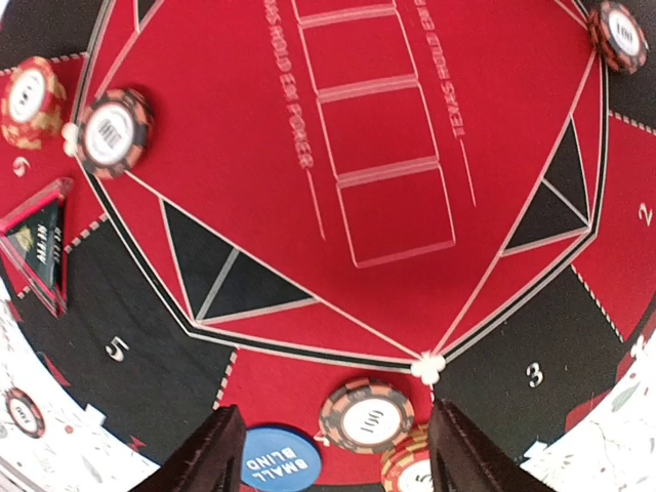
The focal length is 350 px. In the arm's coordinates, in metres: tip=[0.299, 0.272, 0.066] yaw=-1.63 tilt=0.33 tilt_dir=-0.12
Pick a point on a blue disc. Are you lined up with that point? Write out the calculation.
Blue disc: at (281, 461)
Going straight down, the gripper lands at: (331, 347)
Error right in the image ≈ -0.027 m
Error up in the image ≈ -0.066 m
Image right, in the arm's axes = (cos(yaw), sin(yaw)) = (cos(-1.63), sin(-1.63)) = (-0.059, -0.998)
Image up, in the arm's axes = (-sin(yaw), cos(yaw)) = (0.998, -0.059)
Move = error right * image right + error up * image up = -0.027 * (-0.059, -0.998) + (-0.066) * (0.998, -0.059) = (-0.064, 0.031) m
New position = tip + move = (0.299, 0.272) + (-0.064, 0.031) = (0.235, 0.303) m
Length of the move = sqrt((-0.064)^2 + 0.031^2) = 0.071 m
Lined up (within 0.02 m)? 0.071 >= 0.02, so no
